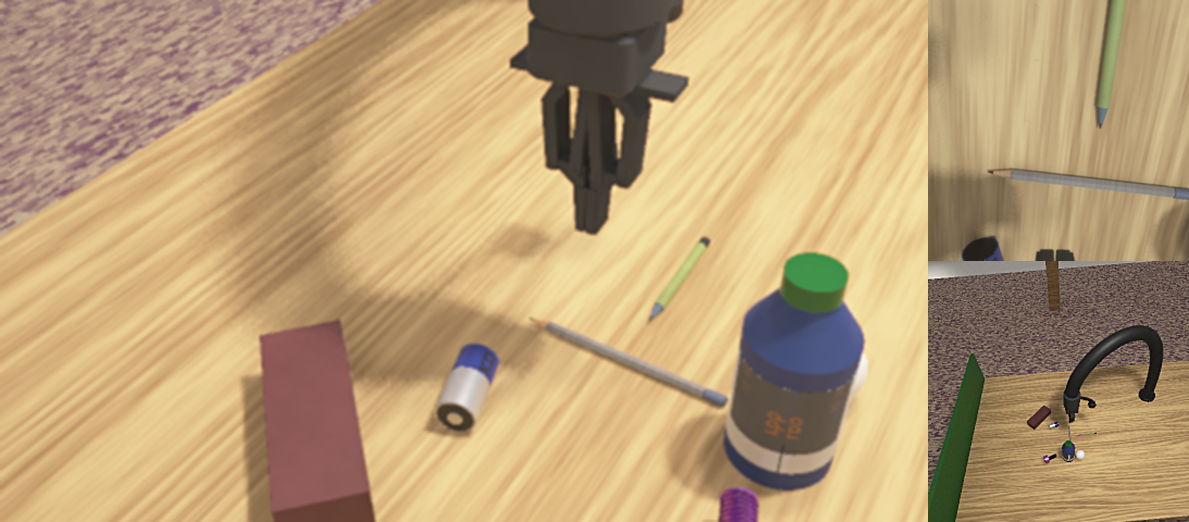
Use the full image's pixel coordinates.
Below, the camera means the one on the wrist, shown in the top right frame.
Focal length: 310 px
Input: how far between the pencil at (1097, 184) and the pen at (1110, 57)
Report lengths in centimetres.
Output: About 8.1 cm
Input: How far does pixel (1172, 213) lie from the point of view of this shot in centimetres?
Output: About 22.3 cm
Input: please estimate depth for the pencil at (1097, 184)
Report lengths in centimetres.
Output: About 20.4 cm
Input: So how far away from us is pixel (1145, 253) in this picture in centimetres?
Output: About 23.4 cm
